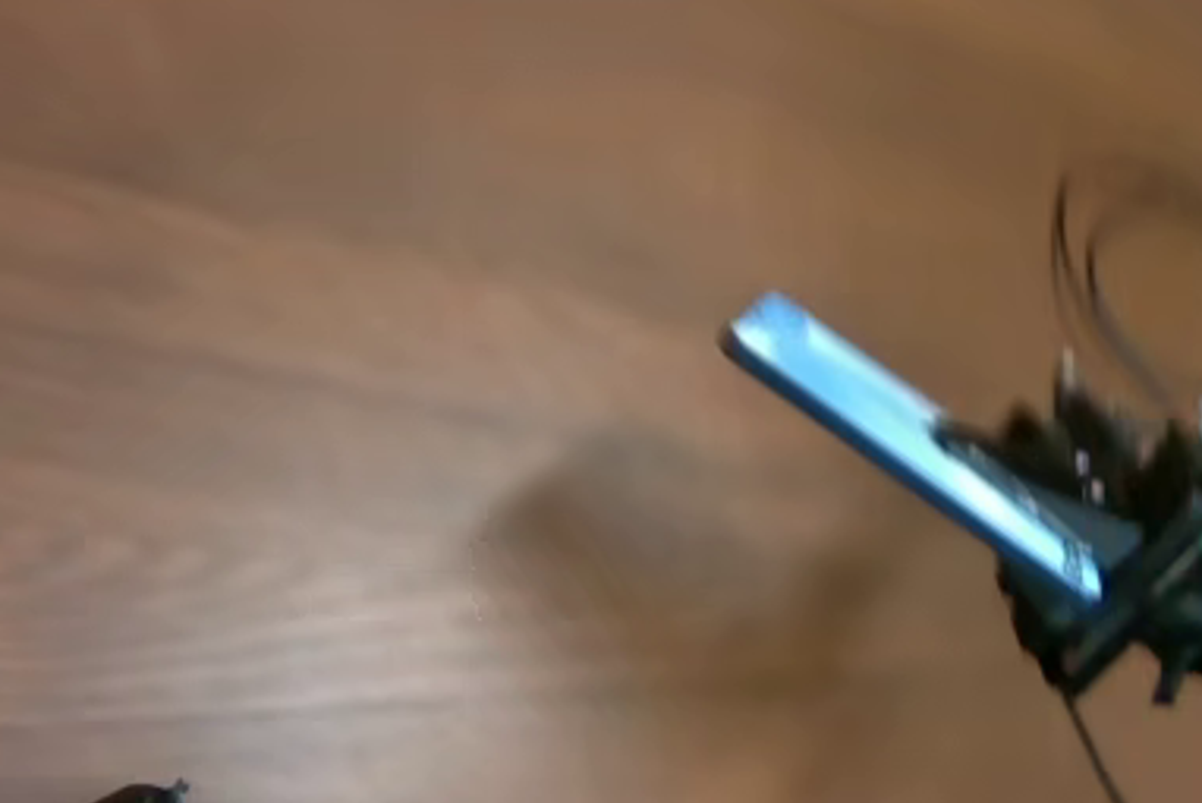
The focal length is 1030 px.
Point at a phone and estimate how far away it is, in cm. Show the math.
Position in the image: (785, 344)
Edges: (744, 316), (1099, 577)
Apparent span = √((1099 - 744)² + (577 - 316)²) = 441 px
Real span ≈ 16.0 cm
Depth = focal length × real span / apparent span = 1030 × 16.0 / 441 = 37.4 cm
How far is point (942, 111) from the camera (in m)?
0.73
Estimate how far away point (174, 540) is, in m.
0.44
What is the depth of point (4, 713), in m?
0.40
